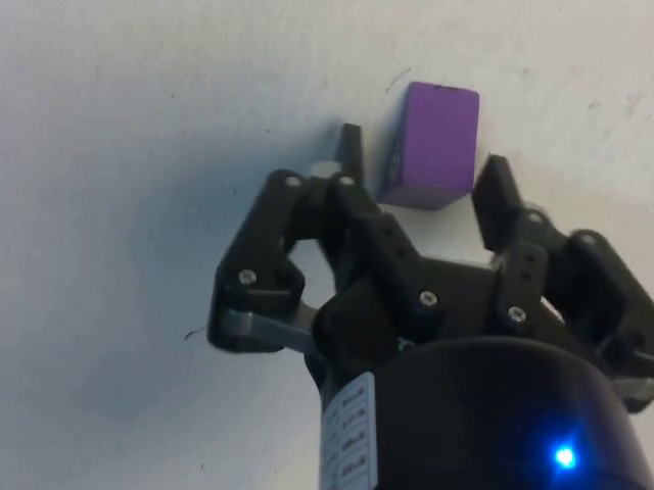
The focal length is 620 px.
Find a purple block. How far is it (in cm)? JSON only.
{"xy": [432, 160], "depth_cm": 23.8}
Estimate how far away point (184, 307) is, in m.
0.316
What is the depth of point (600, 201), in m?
0.283
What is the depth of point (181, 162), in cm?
26.3
